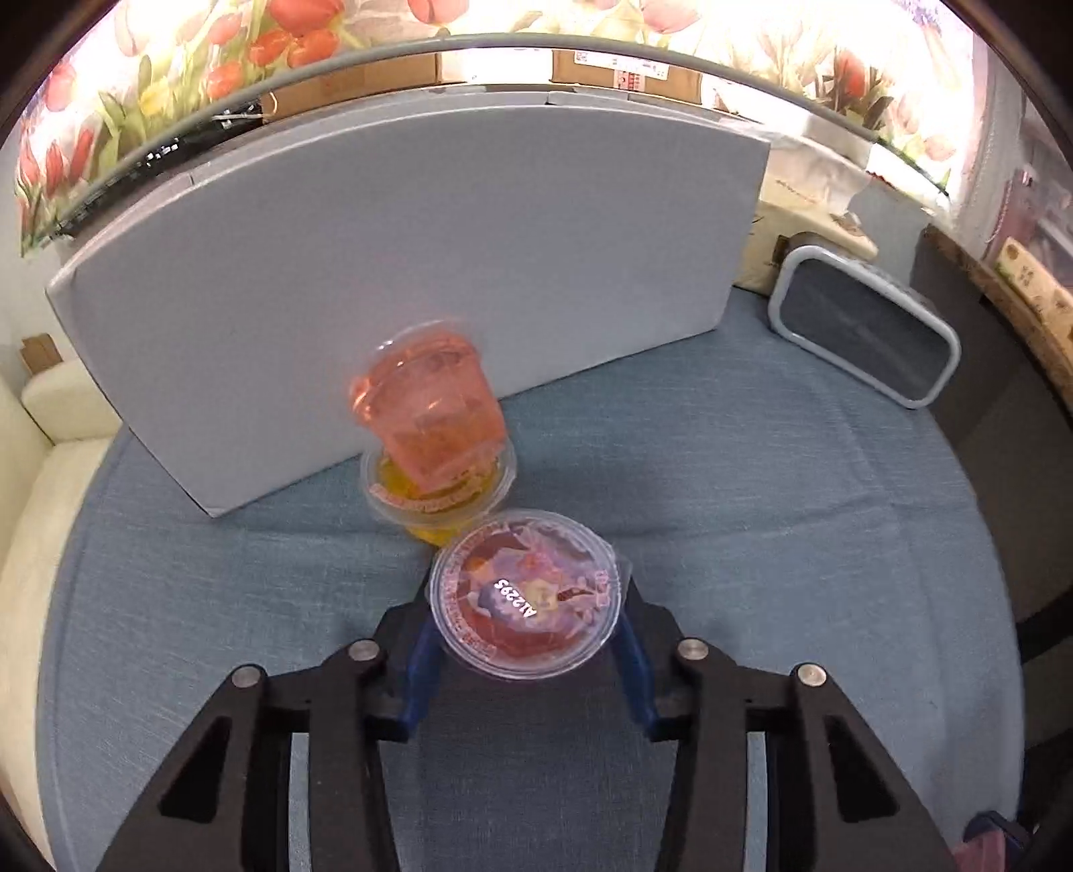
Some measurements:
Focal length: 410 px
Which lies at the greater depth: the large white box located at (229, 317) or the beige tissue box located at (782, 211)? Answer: The beige tissue box, I'd say.
